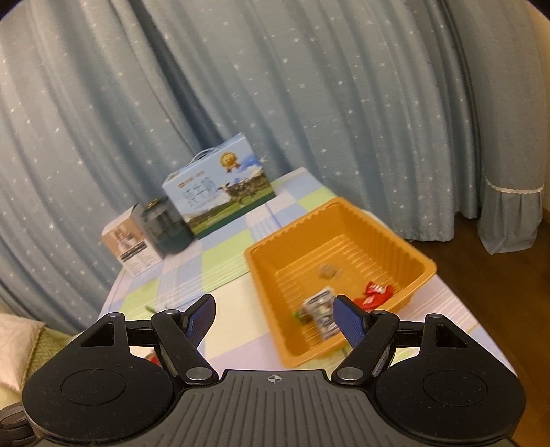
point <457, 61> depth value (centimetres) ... 73
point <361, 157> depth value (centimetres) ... 100
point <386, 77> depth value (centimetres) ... 84
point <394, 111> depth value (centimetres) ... 93
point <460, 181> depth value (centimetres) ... 114
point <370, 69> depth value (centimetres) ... 83
